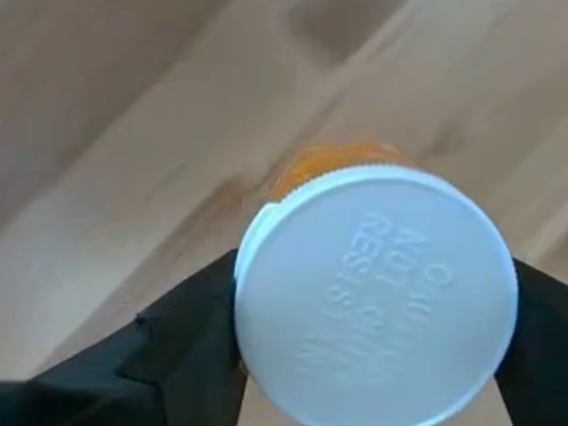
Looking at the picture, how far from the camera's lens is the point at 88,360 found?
0.065 metres

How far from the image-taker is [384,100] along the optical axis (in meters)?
0.157

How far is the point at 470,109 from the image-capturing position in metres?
0.159

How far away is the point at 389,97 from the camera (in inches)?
6.15

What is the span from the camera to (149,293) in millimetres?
165

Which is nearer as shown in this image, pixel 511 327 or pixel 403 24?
pixel 511 327

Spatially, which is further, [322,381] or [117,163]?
[117,163]

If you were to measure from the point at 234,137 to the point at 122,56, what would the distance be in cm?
3.7

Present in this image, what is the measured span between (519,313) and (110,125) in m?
0.115

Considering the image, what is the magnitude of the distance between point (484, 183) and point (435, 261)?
93mm

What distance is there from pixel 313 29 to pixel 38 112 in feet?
0.255

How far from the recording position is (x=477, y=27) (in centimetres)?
15.3

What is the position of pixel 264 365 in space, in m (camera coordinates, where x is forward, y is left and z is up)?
(0.086, 0.003, -0.023)

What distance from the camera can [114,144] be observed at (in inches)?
6.06

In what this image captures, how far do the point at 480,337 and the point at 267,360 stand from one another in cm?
3.4

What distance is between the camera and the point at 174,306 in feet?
0.262

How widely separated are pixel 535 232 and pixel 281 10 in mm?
105

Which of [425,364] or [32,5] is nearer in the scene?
[425,364]

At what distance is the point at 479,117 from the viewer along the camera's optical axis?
16.0cm

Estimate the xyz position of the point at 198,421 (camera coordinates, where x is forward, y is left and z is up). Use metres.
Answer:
(0.073, 0.011, -0.027)

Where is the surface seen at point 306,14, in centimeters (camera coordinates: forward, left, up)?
(14.9, -0.6, 5.5)
